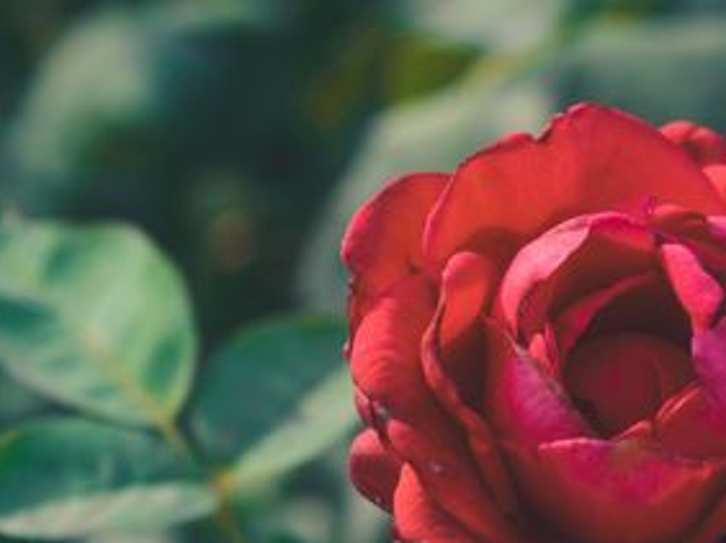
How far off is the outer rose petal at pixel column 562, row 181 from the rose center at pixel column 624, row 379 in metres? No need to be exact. The distance is about 0.03 m.
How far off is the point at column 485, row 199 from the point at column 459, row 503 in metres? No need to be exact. The distance is about 0.05 m.
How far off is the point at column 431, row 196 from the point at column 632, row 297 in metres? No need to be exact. The distance is about 0.03 m.
